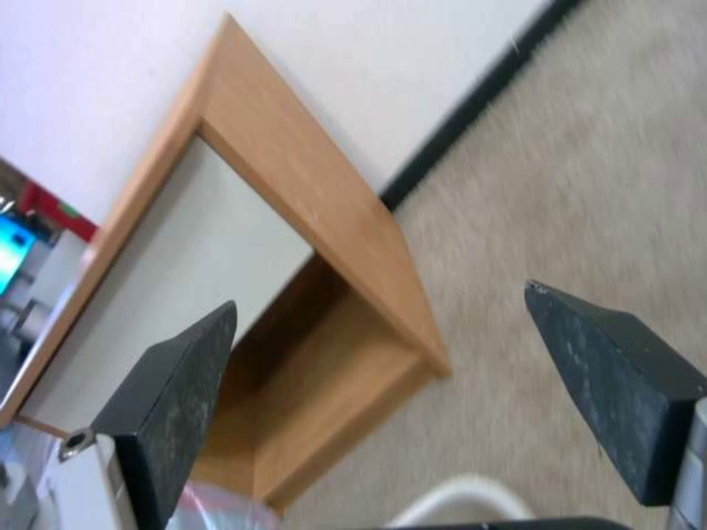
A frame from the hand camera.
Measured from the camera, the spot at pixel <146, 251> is 37 centimetres away.
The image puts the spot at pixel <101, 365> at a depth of 43 centimetres.
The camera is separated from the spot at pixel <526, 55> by 74 centimetres.
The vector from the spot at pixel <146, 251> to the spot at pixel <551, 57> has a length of 74 centimetres.
